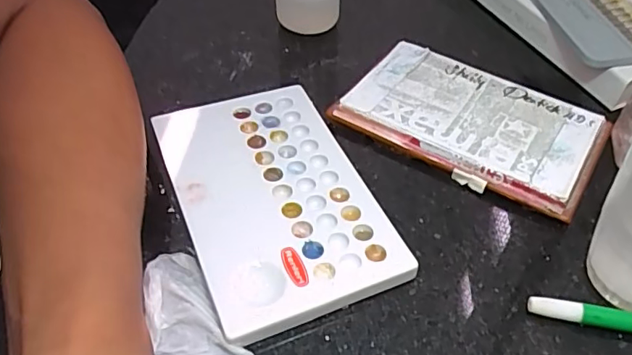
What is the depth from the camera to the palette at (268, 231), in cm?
28.1
